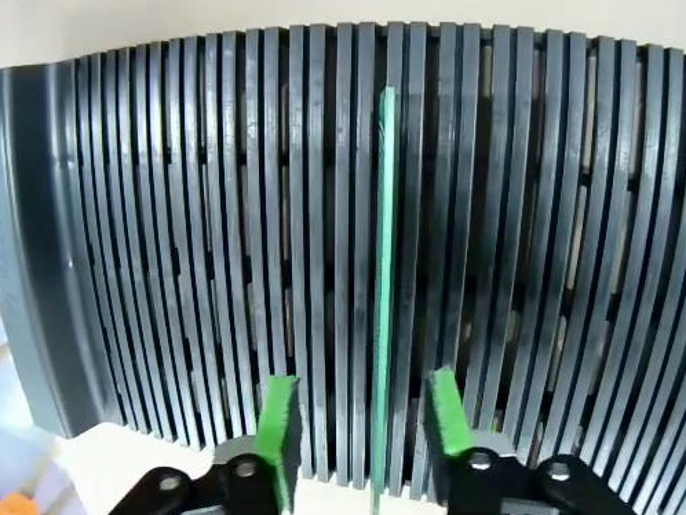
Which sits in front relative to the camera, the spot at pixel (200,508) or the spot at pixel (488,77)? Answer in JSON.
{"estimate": "spot at pixel (200,508)"}
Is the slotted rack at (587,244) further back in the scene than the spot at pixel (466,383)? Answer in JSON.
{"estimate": false}
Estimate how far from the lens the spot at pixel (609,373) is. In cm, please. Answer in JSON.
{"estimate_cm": 15.2}
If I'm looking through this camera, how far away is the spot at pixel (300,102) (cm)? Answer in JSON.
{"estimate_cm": 15.5}
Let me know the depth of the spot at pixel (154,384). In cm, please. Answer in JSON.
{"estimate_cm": 21.0}
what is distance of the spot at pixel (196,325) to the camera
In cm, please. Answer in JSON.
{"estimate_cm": 19.4}
